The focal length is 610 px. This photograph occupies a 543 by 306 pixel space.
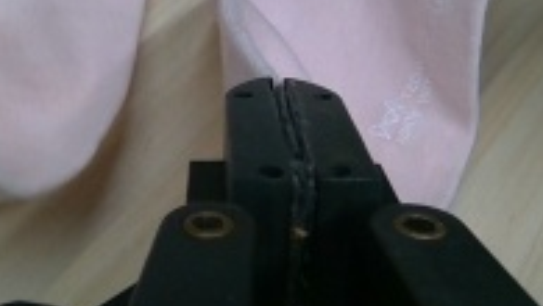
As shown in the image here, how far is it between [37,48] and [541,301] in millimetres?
156

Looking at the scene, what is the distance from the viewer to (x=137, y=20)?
0.17 m

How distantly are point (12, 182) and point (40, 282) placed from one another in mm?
29

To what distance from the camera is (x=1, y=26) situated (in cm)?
15.1

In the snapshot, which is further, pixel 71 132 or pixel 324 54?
pixel 324 54

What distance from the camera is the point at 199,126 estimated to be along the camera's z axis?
164mm

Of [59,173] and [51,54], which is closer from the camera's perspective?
[59,173]

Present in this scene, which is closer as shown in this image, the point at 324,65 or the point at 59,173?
the point at 59,173

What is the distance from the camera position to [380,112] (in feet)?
0.56

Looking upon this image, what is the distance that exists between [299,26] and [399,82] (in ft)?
0.11

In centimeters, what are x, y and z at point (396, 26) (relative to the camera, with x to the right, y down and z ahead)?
(3.5, -3.6, 17.4)

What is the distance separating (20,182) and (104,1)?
0.06 metres

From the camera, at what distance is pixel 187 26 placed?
0.17 m

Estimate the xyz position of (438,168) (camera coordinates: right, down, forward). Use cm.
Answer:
(4.4, 0.4, 16.7)

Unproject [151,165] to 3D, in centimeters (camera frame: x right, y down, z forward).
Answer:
(-3.1, 0.3, 15.6)

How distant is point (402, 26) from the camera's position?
0.567 feet

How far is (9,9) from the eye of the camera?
15.2 centimetres

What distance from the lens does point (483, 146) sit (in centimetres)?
19.2

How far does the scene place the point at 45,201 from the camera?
0.14 metres

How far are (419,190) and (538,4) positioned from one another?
0.10 meters
